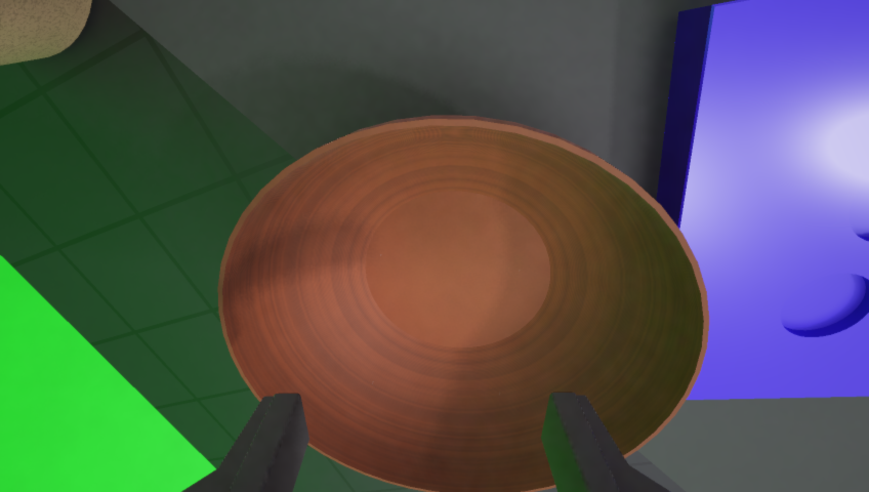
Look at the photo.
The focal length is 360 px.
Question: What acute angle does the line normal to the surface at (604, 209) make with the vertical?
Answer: 52 degrees.

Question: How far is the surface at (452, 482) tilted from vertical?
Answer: 2 degrees.

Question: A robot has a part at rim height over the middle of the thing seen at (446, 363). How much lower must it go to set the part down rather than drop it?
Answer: 49 mm.

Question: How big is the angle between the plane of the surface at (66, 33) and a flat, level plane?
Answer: 82 degrees.

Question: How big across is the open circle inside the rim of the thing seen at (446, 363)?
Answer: 145 mm.

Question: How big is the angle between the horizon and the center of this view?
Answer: 61 degrees.

